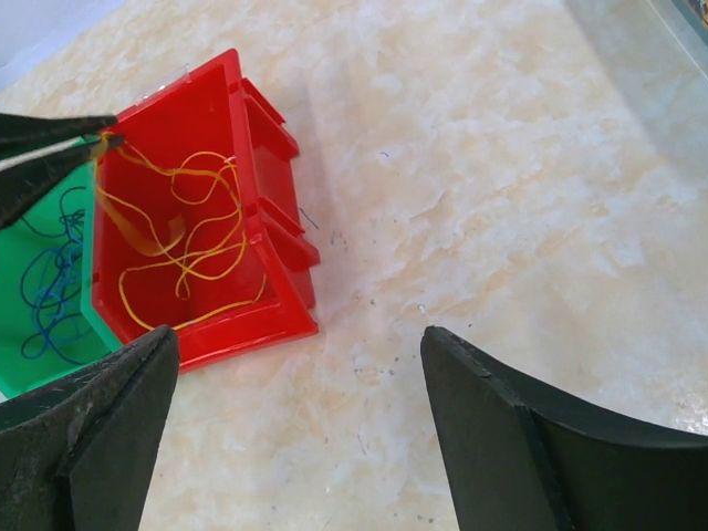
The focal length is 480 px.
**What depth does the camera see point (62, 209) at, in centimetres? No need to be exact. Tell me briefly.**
Looking through the camera, point (62, 209) is about 37 cm away.

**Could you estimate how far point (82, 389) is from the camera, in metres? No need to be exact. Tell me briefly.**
Point (82, 389) appears at a camera distance of 0.09 m.

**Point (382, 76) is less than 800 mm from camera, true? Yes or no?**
yes

